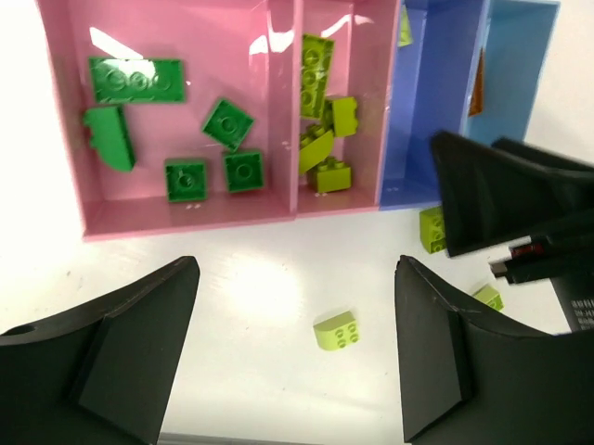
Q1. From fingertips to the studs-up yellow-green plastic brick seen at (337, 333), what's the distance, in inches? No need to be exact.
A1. 12 in

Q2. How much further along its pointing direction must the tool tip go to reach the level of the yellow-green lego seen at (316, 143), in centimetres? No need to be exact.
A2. 17 cm

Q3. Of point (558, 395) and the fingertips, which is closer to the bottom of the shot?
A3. point (558, 395)

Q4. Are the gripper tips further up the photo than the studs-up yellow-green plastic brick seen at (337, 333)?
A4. yes

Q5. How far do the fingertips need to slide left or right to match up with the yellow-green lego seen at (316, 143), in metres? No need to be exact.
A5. right by 0.02 m

